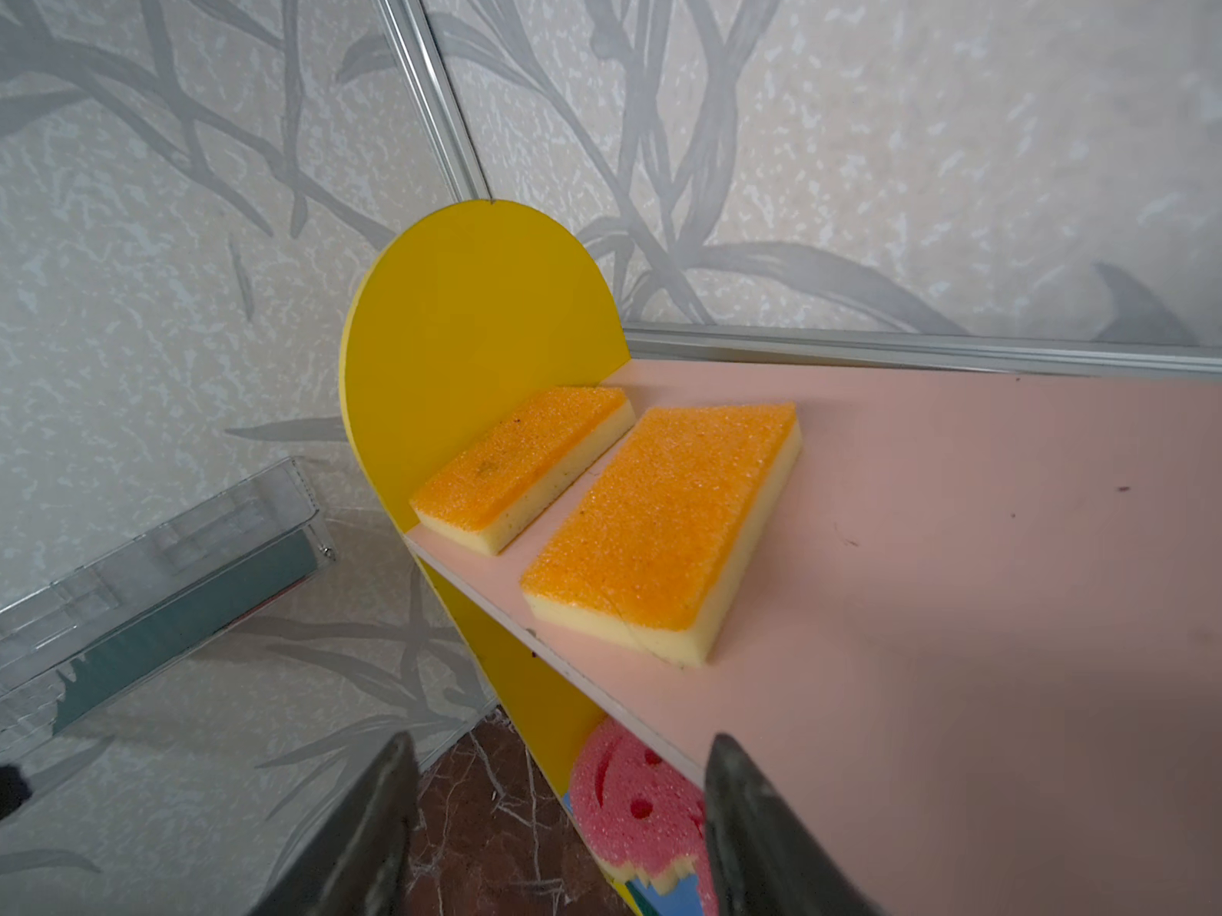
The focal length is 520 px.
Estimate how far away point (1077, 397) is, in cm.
18.7
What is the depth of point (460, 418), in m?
0.31
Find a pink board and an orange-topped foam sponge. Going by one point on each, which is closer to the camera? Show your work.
Pink board: at (1005, 677), depth ≈ 12.5 cm
Orange-topped foam sponge: at (637, 572), depth ≈ 17.2 cm
Depths: 12.5 < 17.2
Closer to the camera: pink board
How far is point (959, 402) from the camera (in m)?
0.21
